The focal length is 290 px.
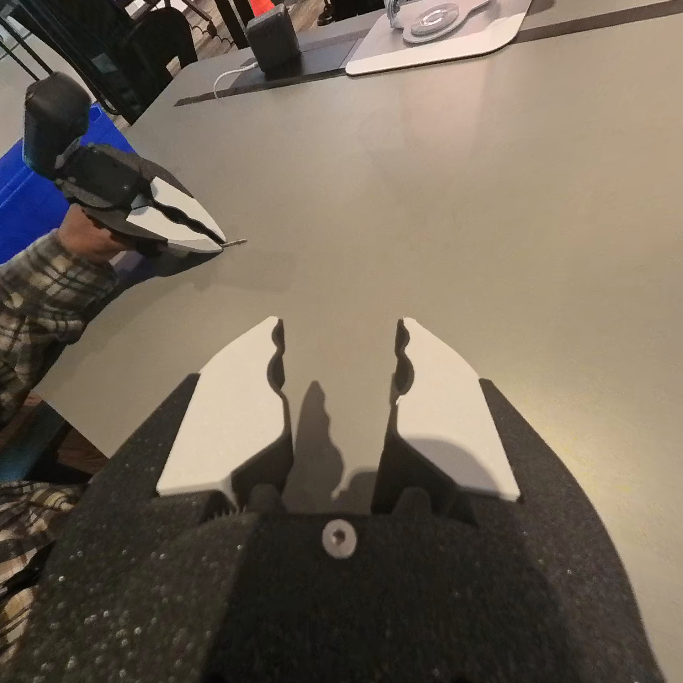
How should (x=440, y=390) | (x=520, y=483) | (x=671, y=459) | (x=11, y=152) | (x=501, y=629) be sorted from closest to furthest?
(x=501, y=629) → (x=520, y=483) → (x=440, y=390) → (x=671, y=459) → (x=11, y=152)

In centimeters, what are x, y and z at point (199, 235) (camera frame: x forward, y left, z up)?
(32.5, 16.1, 12.0)

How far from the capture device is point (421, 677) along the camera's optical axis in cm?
3.6

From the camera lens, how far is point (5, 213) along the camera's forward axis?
1.229 feet

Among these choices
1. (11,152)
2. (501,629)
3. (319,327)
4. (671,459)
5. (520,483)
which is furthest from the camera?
(11,152)

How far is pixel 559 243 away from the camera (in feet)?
0.698

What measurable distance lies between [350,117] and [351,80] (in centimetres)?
9.2

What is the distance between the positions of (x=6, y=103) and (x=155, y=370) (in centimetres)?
533.1

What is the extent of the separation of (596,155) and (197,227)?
1.276 feet

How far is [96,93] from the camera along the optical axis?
7.000 ft

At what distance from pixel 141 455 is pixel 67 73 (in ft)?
18.327

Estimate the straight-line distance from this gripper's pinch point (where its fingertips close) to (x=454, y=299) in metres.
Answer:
0.120

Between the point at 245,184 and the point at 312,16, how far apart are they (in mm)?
3663

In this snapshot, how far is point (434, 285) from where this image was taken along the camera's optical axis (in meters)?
0.233

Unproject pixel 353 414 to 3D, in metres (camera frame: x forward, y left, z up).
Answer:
(0.211, -0.009, -0.054)

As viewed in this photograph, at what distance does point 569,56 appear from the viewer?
0.289 meters

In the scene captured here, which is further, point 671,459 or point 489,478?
point 671,459

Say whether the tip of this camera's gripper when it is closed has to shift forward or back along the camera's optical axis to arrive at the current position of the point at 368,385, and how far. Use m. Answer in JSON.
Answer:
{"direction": "forward", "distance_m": 0.073}

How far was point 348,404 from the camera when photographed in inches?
8.48

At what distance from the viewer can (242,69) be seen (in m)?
0.537

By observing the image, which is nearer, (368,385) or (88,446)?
(368,385)

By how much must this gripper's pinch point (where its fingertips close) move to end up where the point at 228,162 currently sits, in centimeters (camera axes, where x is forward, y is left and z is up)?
(29.1, 17.1, 26.2)

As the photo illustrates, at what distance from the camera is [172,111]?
611 millimetres

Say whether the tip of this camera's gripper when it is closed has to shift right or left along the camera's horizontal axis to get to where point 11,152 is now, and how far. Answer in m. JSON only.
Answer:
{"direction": "left", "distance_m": 0.573}

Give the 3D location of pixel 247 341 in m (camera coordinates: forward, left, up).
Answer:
(0.106, 0.035, 0.000)

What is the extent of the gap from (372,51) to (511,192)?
361 mm

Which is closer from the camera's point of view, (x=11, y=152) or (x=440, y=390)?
(x=440, y=390)
